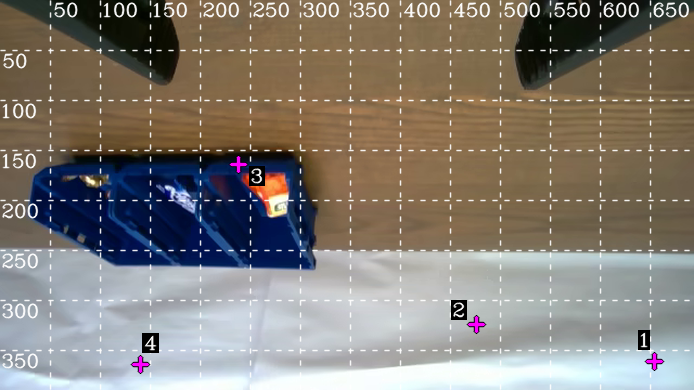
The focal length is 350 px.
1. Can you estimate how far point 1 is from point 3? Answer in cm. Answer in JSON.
{"result_cm": 61.4}
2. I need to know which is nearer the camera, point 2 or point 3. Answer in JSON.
{"result": "point 3"}
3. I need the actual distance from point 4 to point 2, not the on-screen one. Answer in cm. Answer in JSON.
{"result_cm": 51.0}
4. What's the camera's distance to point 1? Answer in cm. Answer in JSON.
{"result_cm": 48.6}
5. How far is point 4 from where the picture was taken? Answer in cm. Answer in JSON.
{"result_cm": 52.7}
